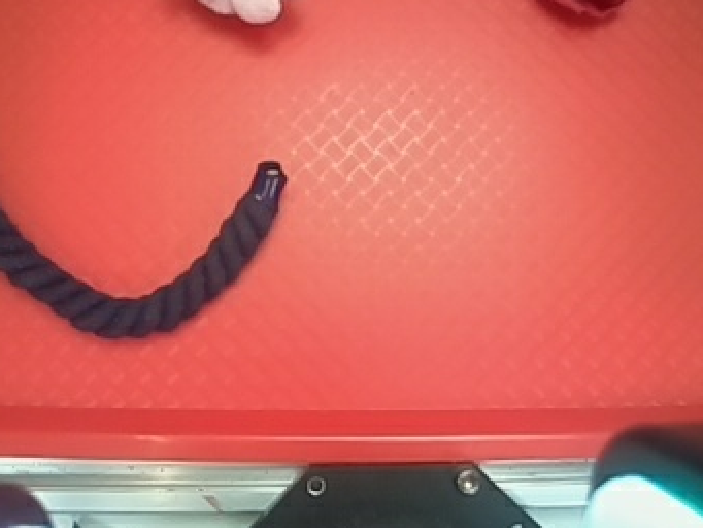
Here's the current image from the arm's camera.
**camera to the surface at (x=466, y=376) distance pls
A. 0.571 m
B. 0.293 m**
B

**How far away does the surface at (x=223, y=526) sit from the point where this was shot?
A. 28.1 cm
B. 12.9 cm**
A

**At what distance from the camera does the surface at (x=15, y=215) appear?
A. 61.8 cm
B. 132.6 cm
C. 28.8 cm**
C

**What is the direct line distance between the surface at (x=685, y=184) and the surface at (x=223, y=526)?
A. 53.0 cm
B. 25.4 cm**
B

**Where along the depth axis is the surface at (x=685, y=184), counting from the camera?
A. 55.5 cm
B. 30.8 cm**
B

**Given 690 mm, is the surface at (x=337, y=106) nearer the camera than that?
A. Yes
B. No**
A

